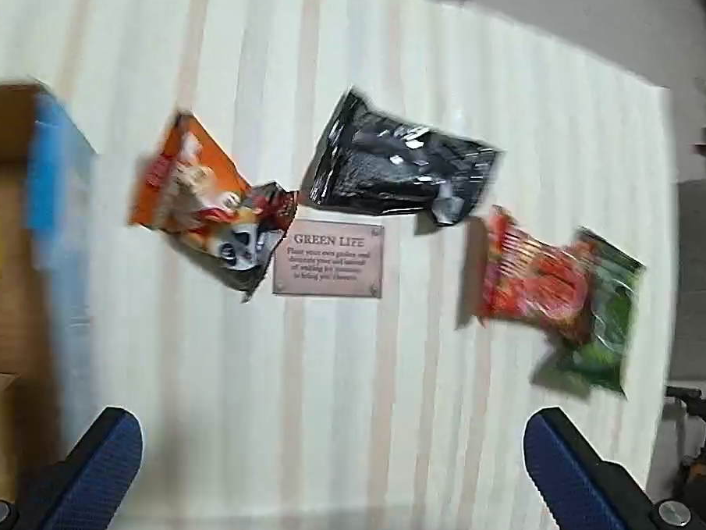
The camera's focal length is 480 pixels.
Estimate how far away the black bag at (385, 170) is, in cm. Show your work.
Real size: about 11.3 cm
Opposite edges: (318, 142), (475, 207)
Size in pixels = sqrt((475 - 318)^2 + (207 - 142)^2) = 170 px
Distance from the camera = focal length * real size / size in pixels = 480 * 11.3 / 170 = 31.9 cm
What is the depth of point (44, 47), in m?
0.235
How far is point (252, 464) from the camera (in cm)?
27.7
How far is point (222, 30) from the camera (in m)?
0.270
